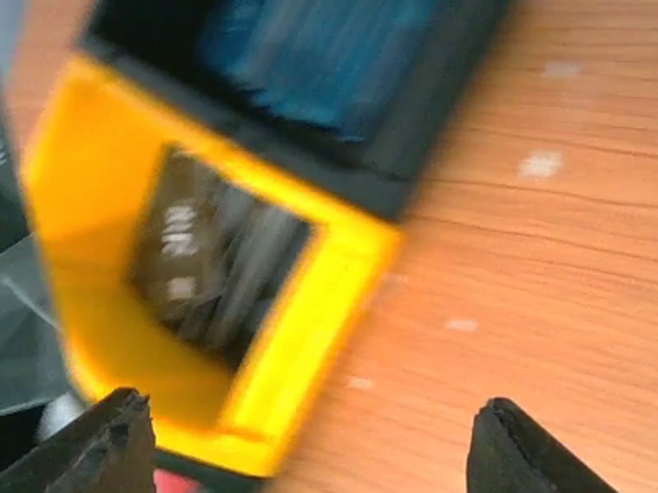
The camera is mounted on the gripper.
Given 40 centimetres, is the spot at [305, 319] nearer the camera than that? True or false?
True
Depth estimate for the spot at [79, 194], please. No need to be exact.
Approximately 34 centimetres
From the camera, how far is the spot at [315, 7]? No need to be exact.
Approximately 30 centimetres
what depth is the spot at [433, 234] at
No need to be exact.
Approximately 28 centimetres
What's the range from the camera to the spot at [408, 350]? No need to be exact.
Approximately 28 centimetres
So how far away from us is the spot at [556, 143] in this picture? No need to be exact.
Approximately 25 centimetres
please estimate depth for the spot at [64, 179]
No need to be exact.
Approximately 33 centimetres
